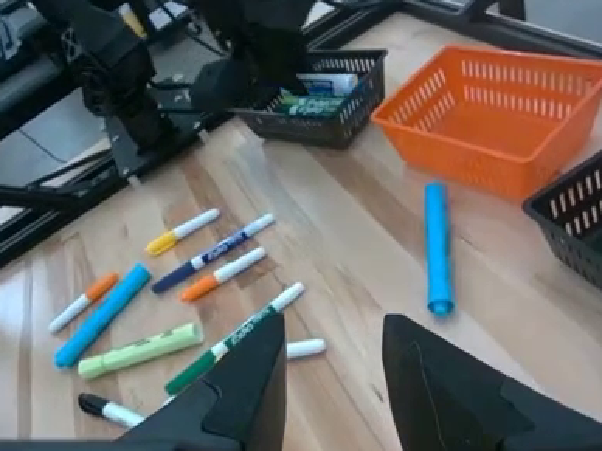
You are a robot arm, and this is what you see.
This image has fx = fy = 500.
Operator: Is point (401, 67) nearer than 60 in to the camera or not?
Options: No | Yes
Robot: Yes
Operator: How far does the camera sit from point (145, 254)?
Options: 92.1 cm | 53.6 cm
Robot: 53.6 cm
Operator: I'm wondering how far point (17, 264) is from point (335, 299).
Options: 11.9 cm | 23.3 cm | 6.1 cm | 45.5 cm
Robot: 45.5 cm
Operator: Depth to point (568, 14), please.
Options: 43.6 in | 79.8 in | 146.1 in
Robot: 79.8 in
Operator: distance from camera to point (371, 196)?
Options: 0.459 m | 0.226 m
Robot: 0.459 m
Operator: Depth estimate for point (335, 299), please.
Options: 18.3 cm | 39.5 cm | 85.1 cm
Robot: 39.5 cm
